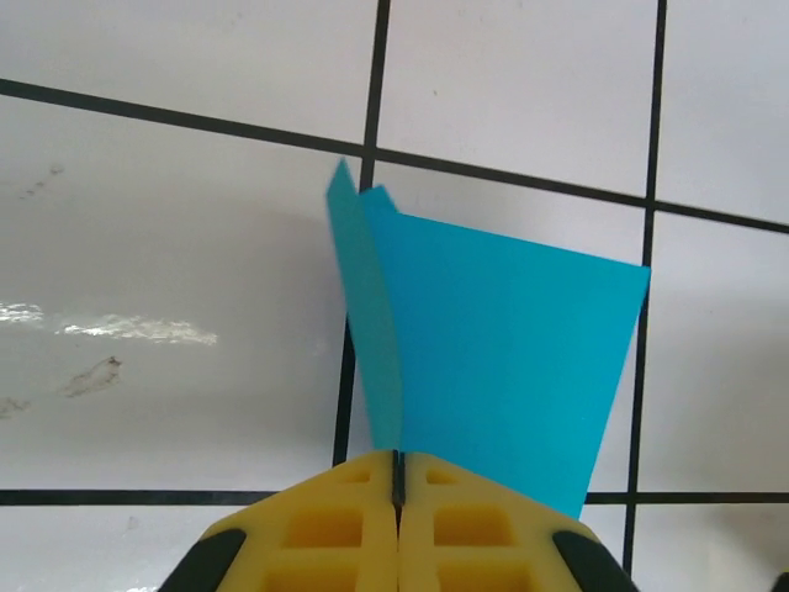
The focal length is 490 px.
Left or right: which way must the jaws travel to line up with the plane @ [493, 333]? right
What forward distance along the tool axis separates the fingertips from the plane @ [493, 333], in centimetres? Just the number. 4.0
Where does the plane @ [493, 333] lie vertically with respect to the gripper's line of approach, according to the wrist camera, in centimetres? up: 0.8
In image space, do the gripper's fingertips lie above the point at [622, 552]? yes
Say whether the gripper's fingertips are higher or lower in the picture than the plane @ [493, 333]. lower
